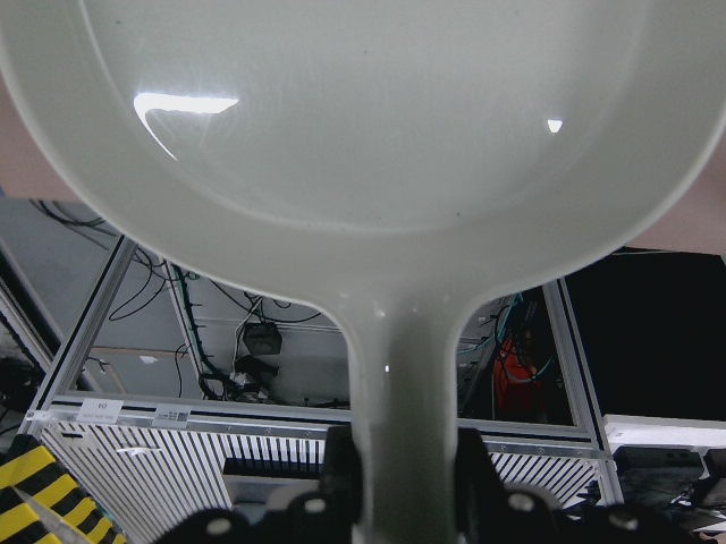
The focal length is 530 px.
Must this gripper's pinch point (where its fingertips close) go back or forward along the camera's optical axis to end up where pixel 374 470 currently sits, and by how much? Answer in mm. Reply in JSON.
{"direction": "back", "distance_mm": 22}

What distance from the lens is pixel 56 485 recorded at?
1.117 meters

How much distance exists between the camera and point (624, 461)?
1.131 metres

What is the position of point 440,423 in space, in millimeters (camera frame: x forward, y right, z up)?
(141, 20, -41)

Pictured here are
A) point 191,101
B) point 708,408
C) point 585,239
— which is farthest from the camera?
point 708,408

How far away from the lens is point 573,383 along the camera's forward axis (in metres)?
1.176

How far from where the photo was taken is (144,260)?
174.9cm

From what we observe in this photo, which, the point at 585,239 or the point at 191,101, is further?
the point at 191,101

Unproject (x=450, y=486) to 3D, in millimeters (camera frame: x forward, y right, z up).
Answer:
(137, 22, -56)

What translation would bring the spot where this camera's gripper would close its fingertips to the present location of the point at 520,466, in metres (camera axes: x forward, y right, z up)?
(0.934, 0.309, -0.346)

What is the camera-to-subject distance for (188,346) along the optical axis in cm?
205.2

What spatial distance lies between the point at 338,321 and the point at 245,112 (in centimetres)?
9.3

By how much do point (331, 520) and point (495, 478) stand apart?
0.136ft

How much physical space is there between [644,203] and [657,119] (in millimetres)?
35

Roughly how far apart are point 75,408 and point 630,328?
1.274 m

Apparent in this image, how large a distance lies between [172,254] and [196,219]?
2.6 centimetres

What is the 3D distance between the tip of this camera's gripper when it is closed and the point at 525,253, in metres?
0.076

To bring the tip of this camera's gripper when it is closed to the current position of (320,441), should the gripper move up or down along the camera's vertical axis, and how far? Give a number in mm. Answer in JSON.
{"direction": "down", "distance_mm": 277}

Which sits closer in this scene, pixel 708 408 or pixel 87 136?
pixel 87 136

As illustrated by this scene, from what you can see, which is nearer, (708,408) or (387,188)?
(387,188)

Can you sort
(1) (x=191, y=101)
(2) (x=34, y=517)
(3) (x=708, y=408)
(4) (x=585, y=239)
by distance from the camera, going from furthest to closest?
(3) (x=708, y=408), (2) (x=34, y=517), (1) (x=191, y=101), (4) (x=585, y=239)

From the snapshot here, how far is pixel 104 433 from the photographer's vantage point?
41.98 inches

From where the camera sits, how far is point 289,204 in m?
0.202

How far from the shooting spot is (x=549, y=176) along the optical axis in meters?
0.200

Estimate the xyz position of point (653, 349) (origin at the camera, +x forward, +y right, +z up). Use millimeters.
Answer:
(1260, 690, -186)

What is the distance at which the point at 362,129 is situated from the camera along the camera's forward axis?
7.95 inches
